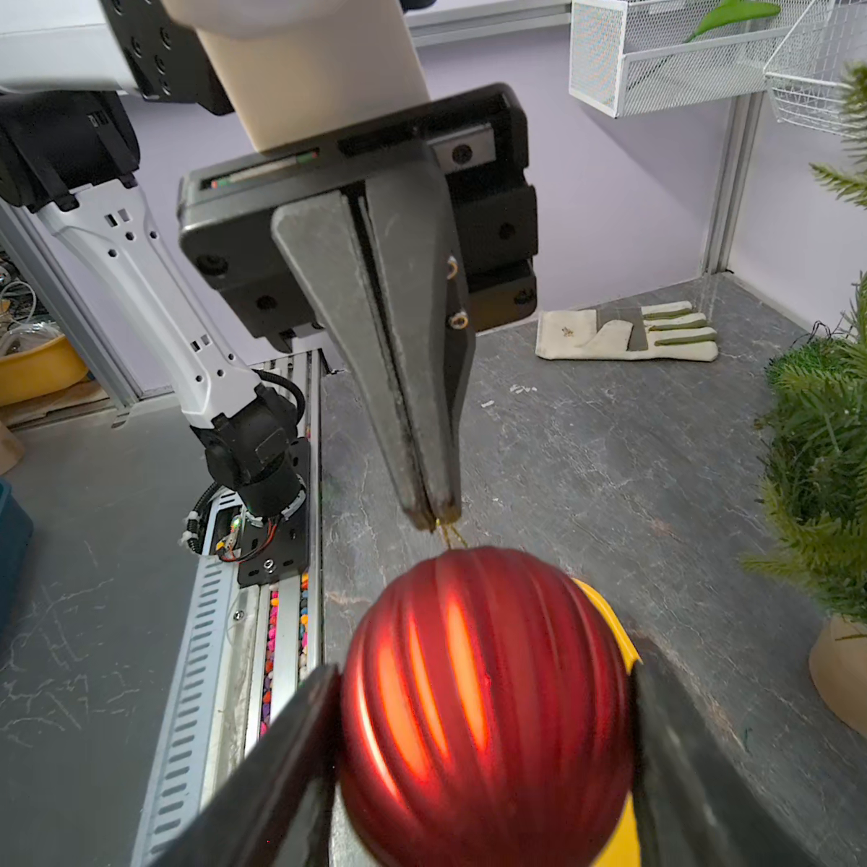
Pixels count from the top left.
To face the ribbed red bauble head-on, the arm should shift in its camera frame up.
